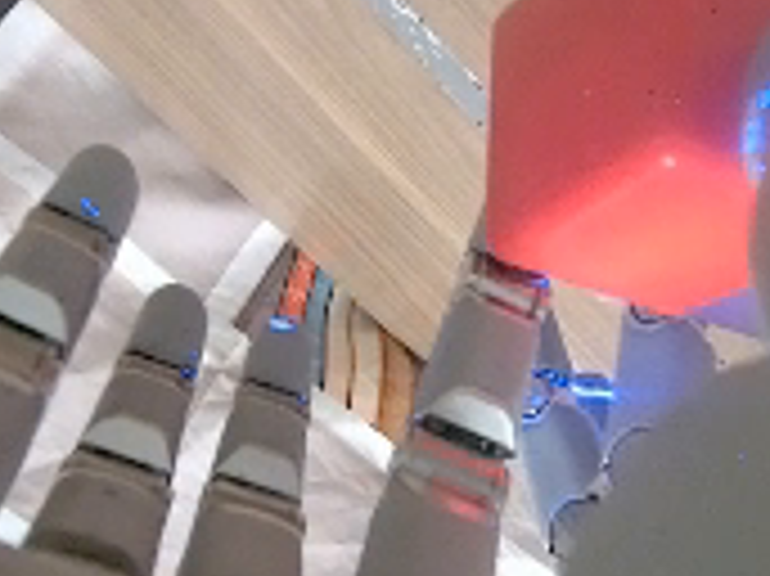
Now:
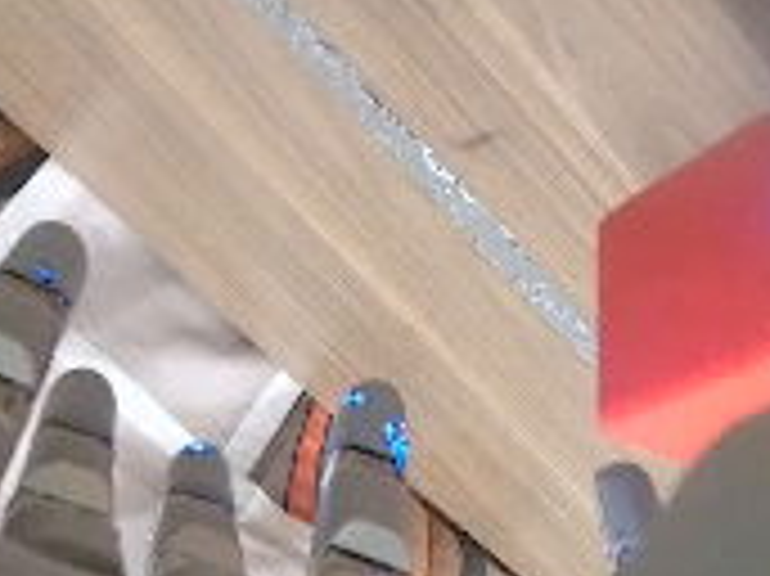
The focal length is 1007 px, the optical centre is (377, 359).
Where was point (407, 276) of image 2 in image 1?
[379, 121]
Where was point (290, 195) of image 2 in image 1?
[260, 35]
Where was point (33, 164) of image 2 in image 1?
[8, 0]
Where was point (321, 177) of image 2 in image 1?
[289, 15]
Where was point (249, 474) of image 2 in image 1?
[233, 321]
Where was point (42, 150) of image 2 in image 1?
out of view
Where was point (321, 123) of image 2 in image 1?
out of view
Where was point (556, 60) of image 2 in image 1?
out of view
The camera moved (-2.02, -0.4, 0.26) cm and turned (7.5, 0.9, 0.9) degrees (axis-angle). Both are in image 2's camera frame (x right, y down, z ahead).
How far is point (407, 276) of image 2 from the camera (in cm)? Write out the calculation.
Match in image 1: (379, 121)
Lens distortion: small, but non-square pixels can throw off triangulation
Estimated depth ~ 42.9 cm
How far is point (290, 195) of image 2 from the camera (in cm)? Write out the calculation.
Match in image 1: (260, 35)
Lens distortion: small, but non-square pixels can throw off triangulation
Estimated depth ~ 43.0 cm
